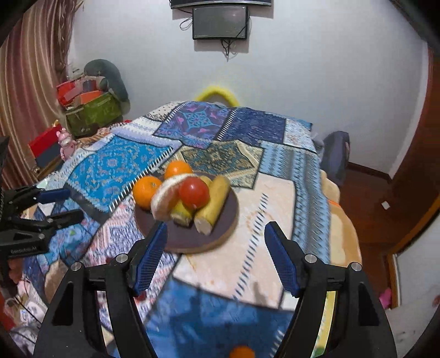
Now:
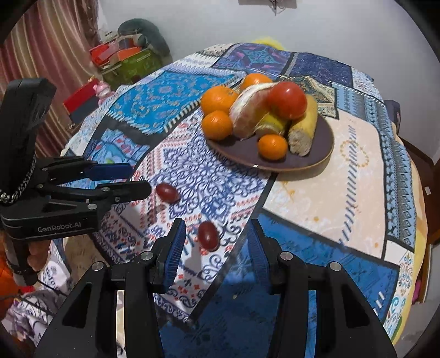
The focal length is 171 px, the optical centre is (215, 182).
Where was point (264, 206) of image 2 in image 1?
[174, 275]
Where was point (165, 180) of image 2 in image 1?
[112, 253]
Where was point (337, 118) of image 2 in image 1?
[252, 187]
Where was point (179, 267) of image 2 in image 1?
hidden
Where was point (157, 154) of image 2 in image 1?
[105, 230]
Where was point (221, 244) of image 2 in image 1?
[147, 298]
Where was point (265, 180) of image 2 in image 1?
[175, 256]
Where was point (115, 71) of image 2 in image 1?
[77, 114]
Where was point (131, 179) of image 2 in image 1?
[89, 249]
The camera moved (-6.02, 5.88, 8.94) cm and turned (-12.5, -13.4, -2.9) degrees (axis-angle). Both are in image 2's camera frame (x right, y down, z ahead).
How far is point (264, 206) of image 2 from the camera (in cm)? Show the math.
In image 1: (174, 275)
Lens distortion: too large to triangulate
Depth by eye ~ 16.7 cm
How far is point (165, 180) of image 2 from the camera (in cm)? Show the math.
In image 1: (112, 253)
Lens distortion: too large to triangulate
Depth by eye ~ 20.6 cm
